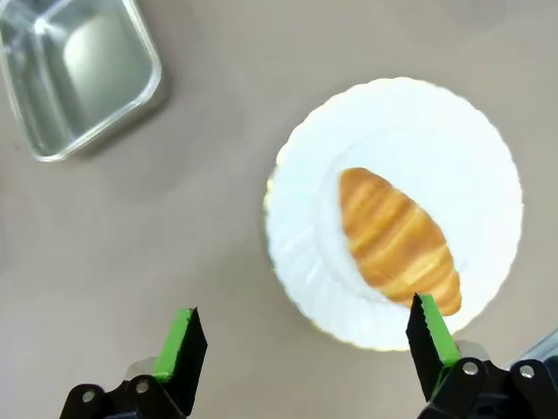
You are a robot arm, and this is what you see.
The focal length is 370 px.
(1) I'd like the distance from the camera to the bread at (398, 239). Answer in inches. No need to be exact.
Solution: about 10 in
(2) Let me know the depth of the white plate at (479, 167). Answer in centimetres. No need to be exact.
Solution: about 28 cm
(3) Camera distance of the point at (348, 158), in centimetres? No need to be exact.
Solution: about 28 cm
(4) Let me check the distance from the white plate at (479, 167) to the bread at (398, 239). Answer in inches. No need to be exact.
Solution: about 4 in
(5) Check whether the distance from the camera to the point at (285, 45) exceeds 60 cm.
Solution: no
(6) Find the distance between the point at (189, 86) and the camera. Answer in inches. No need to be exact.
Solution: about 11 in
